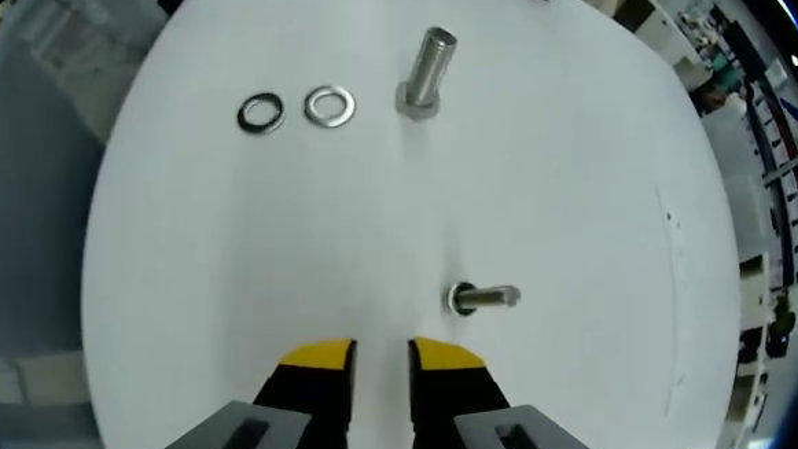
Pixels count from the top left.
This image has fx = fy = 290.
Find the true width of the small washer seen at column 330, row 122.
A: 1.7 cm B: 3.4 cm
B
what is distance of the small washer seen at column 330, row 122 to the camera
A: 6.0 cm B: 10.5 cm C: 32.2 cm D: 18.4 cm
D
